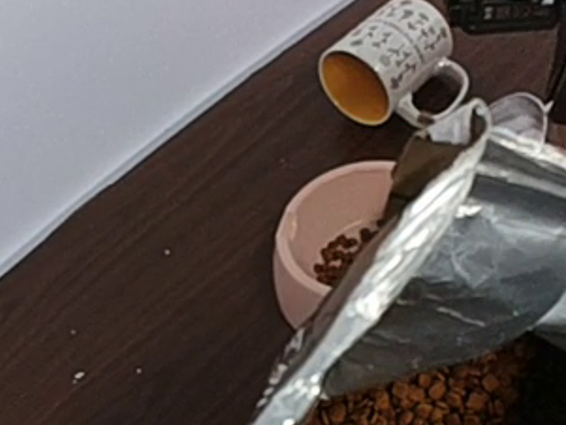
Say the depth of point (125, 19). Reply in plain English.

Point (125, 19) sits about 62.9 cm away.

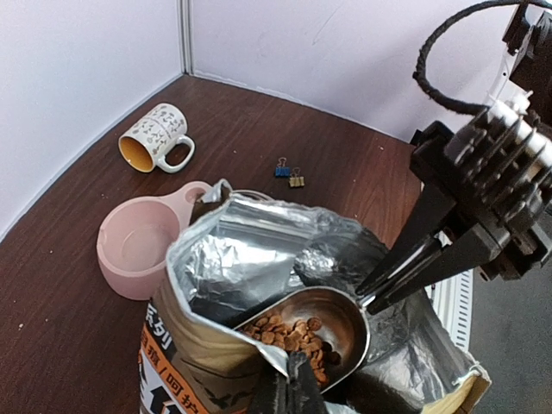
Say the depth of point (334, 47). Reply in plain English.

Point (334, 47) sits about 62.5 cm away.

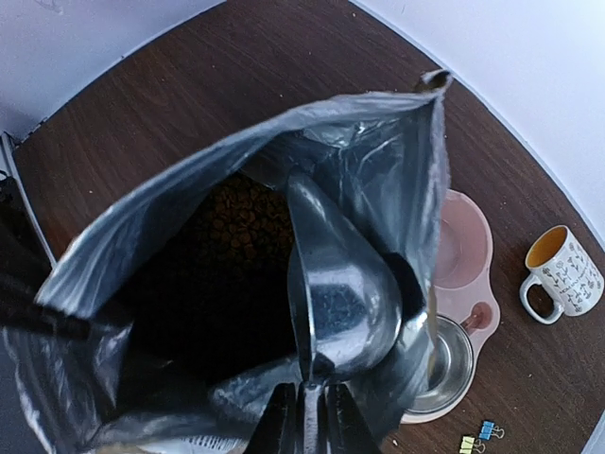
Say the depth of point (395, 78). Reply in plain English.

Point (395, 78) sits about 49.4 cm away.

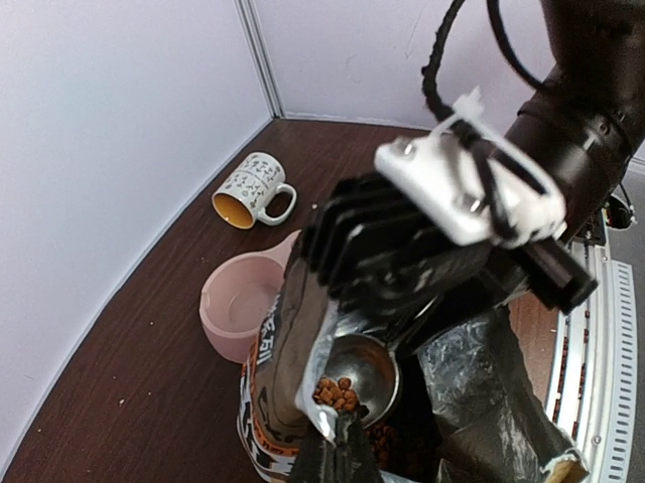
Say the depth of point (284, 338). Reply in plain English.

Point (284, 338) sits about 11.7 cm away.

